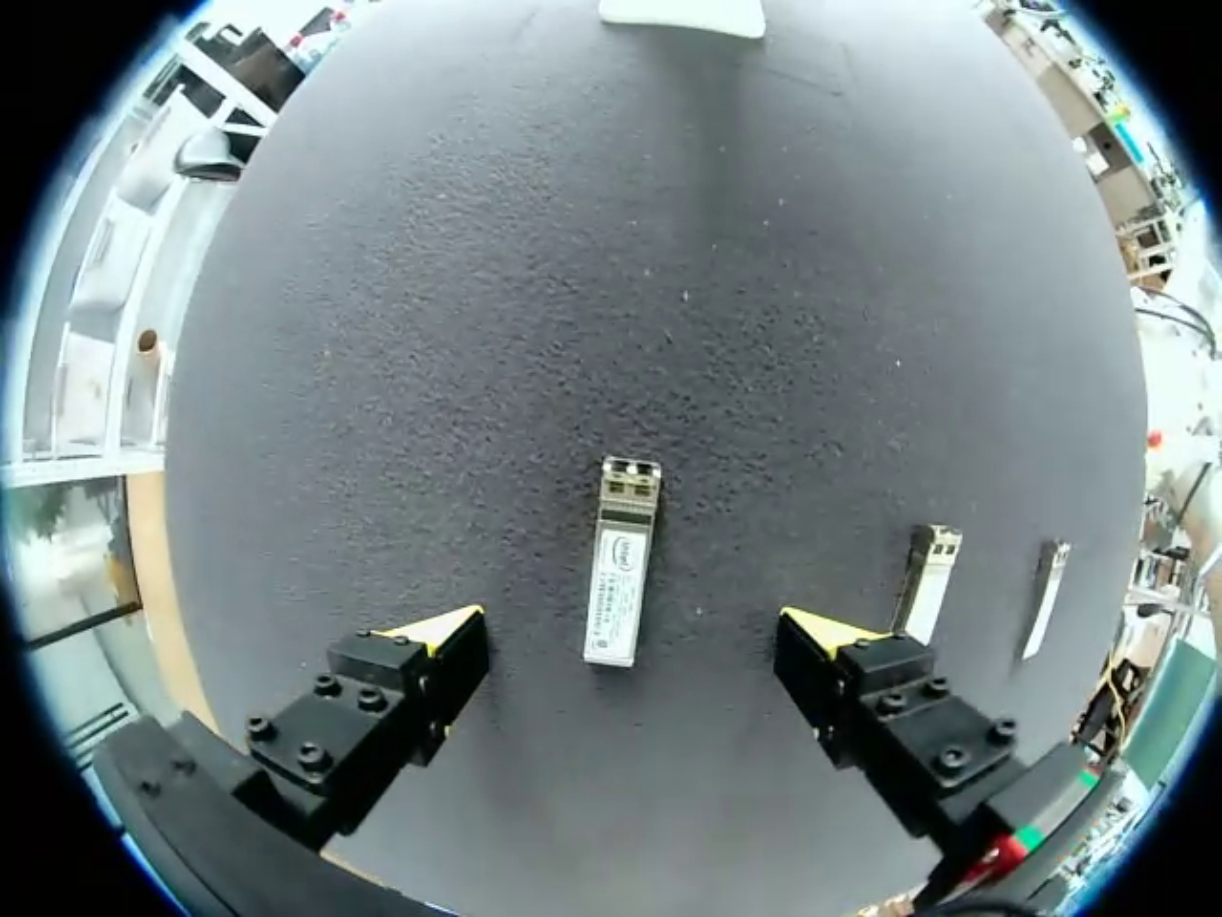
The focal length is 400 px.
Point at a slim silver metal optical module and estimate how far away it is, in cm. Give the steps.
Position in the image: (631, 488)
Endpoints: (594, 559), (646, 564)
Size in the image = √((646 - 594)² + (564 - 559)²) = 52 px
Real size ≈ 1.3 cm
Depth = focal length · real size / size in the image = 400 · 1.3 / 52 = 10.0 cm
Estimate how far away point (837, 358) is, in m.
0.102
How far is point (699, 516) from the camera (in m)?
0.104
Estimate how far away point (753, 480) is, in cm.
10.3
